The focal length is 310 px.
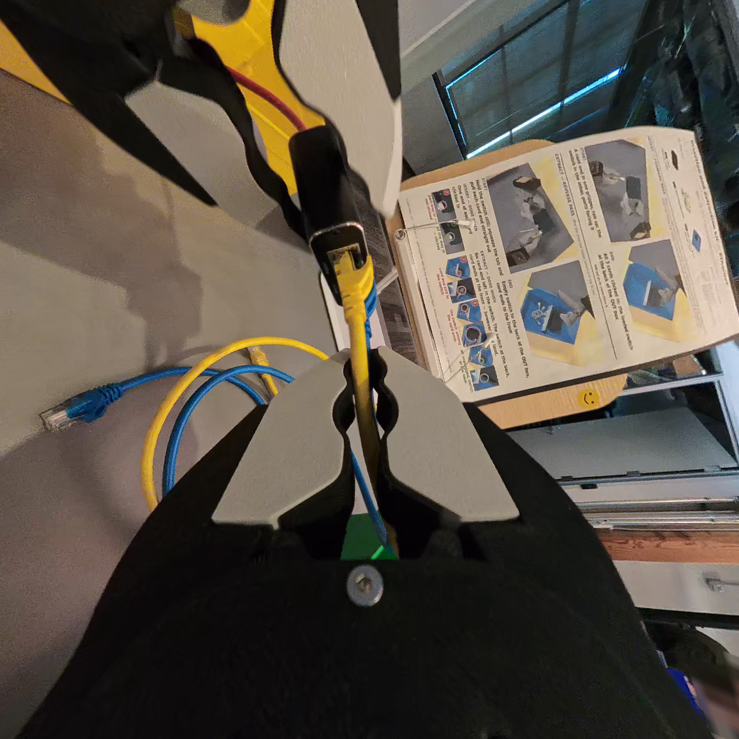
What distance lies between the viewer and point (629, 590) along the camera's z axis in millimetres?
3925

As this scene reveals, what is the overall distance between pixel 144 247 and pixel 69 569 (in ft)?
0.741

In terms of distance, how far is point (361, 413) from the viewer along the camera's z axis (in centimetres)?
10.7

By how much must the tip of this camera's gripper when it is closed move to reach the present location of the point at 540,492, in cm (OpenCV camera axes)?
(4.0, 3.4, -7.6)

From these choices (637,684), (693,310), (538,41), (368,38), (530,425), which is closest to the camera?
(637,684)

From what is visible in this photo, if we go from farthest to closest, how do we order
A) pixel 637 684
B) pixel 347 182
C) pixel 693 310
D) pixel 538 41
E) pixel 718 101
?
pixel 538 41, pixel 718 101, pixel 693 310, pixel 347 182, pixel 637 684

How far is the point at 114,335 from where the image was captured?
8.63 inches

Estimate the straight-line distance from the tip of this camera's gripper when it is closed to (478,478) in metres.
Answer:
0.084

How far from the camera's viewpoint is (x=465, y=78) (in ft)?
11.497

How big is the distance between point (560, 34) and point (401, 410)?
517.4 centimetres

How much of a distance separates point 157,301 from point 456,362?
0.317 metres

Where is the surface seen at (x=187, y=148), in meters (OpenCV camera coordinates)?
(-0.063, -0.077, 0.107)

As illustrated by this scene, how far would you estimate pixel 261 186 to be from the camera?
0.407 ft

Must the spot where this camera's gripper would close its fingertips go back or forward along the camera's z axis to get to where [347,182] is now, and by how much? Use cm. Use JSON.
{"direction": "back", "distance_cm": 2.0}

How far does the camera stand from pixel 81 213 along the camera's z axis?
21.9cm

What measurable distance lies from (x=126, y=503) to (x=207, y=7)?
0.822 ft

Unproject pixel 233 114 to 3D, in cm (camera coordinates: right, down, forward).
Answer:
(-4.5, -8.4, 10.2)

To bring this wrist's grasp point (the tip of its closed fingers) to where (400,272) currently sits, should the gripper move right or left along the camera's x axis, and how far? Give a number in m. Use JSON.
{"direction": "right", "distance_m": 0.041}

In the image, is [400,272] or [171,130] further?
[400,272]

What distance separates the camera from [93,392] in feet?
0.638

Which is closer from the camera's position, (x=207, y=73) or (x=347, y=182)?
(x=207, y=73)

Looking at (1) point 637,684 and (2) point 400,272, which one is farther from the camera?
(2) point 400,272

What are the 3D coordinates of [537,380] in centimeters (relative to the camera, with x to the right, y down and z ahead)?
(20.7, 1.4, 38.3)

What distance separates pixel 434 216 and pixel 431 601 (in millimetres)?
421

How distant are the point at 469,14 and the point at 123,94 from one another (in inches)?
147.22

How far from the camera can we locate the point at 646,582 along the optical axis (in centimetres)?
385.1

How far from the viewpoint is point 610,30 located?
3.377m
